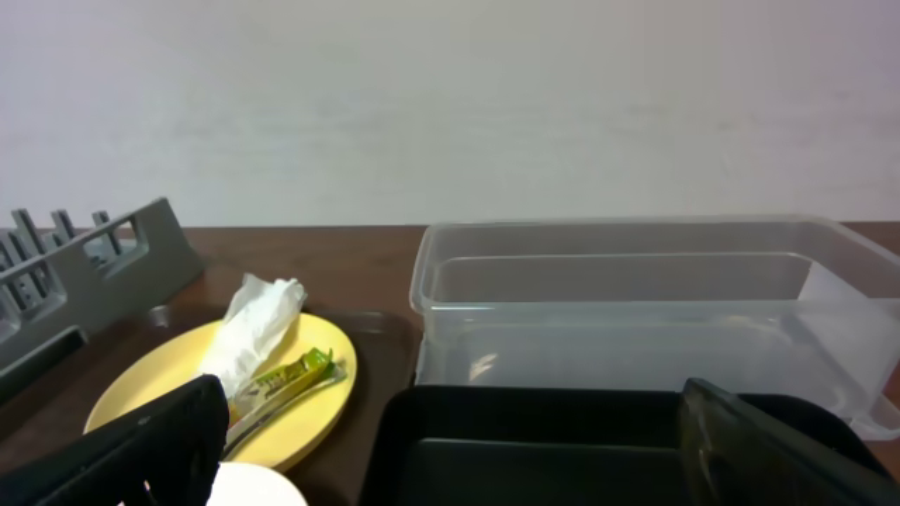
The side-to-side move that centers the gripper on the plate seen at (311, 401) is 10.2 centimetres left.
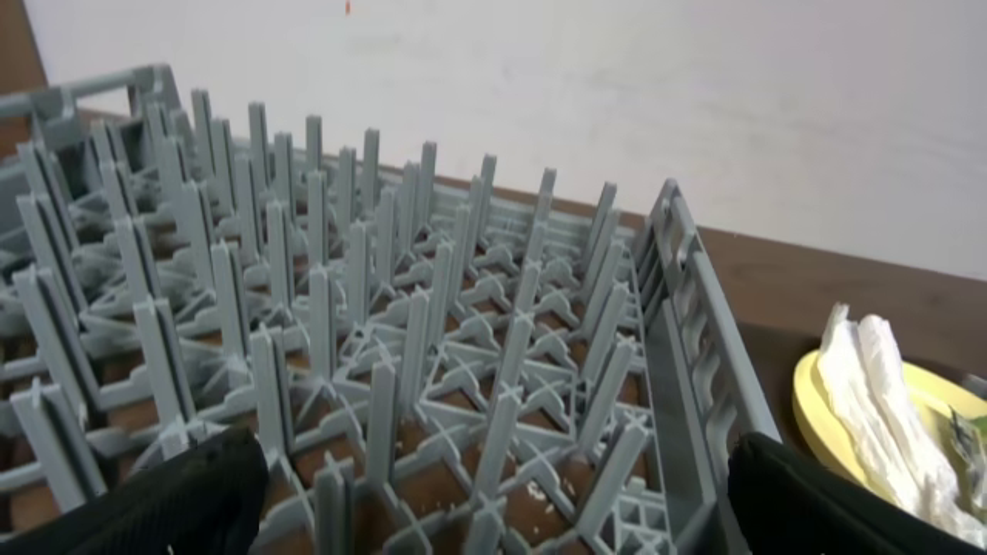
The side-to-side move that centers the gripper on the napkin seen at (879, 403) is 27.3 centimetres right.
